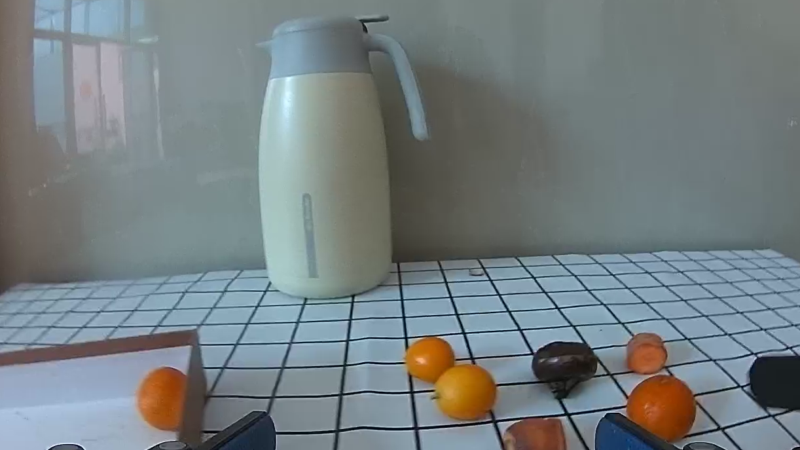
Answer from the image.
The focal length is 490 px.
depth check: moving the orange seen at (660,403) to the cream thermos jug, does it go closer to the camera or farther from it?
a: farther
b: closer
a

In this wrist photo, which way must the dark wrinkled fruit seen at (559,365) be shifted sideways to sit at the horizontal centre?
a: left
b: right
a

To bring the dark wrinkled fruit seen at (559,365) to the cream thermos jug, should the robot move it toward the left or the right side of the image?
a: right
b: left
b

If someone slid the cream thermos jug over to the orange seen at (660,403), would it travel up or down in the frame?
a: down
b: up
a

